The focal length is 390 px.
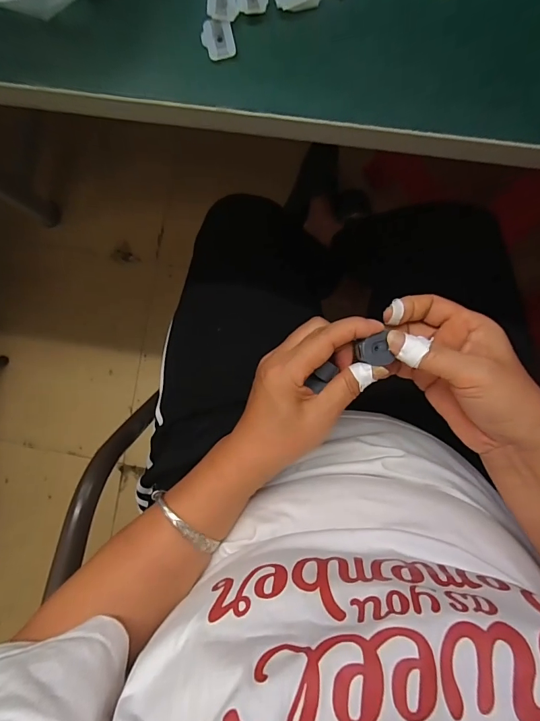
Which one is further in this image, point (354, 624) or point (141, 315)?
point (141, 315)

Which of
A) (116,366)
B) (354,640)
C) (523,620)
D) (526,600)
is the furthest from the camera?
(116,366)

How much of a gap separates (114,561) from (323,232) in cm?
70.0

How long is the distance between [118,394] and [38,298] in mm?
298

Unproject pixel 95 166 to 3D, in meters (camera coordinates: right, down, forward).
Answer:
(-0.475, -0.530, 1.063)

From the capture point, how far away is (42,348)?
96.9 cm

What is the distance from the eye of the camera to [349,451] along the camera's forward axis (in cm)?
34.0

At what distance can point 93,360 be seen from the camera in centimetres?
98.7

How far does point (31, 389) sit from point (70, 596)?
854 mm

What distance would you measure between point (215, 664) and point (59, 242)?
989mm

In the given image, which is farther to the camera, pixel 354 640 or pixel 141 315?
pixel 141 315

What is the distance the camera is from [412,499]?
30.1 cm

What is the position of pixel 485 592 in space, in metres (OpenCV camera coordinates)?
(0.121, 0.130, 0.218)

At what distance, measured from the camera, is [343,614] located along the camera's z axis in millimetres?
195

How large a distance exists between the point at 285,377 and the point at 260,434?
0.154 feet

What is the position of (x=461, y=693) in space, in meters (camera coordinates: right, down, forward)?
(0.084, 0.147, 0.172)

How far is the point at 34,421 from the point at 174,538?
88.5 centimetres

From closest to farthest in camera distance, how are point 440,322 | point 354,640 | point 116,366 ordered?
point 354,640
point 440,322
point 116,366

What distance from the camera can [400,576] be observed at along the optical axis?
0.225 metres

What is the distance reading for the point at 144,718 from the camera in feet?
0.614

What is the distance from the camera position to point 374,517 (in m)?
0.288

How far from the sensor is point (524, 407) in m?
0.250

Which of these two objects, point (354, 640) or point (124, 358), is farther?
point (124, 358)
